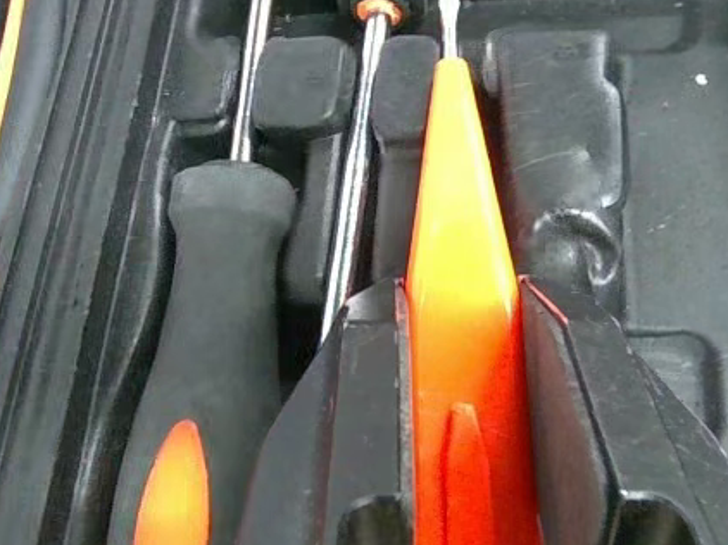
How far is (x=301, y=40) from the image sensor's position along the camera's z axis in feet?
0.41

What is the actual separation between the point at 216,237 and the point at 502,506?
62 millimetres

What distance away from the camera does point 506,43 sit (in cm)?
11.5

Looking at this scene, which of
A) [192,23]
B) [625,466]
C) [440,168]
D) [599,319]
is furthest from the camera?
[192,23]

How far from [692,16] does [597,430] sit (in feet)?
0.32

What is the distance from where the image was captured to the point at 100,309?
114 mm

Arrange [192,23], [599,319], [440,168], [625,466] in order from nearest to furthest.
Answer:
[625,466] < [599,319] < [440,168] < [192,23]

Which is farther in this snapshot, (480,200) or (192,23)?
(192,23)

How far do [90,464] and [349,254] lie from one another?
52mm

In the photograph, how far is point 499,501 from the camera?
84mm

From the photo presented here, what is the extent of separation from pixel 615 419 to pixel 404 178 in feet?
0.20

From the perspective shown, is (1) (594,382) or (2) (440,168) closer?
(1) (594,382)

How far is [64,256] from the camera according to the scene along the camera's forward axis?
0.12m

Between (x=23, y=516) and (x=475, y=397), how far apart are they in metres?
0.07

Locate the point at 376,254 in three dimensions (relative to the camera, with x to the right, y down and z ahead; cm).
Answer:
(0.2, -0.3, 11.2)

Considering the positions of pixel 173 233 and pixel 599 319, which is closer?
pixel 599 319

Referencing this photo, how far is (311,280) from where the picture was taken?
0.372 ft

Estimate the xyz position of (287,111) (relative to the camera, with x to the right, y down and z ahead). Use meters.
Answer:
(-0.014, -0.029, 0.121)

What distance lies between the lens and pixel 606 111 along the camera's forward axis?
0.11m

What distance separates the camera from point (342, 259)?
0.367 ft

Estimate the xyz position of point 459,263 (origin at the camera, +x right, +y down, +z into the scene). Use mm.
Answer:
(14, -1, 96)

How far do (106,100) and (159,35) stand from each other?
16mm

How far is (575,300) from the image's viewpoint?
8.8cm
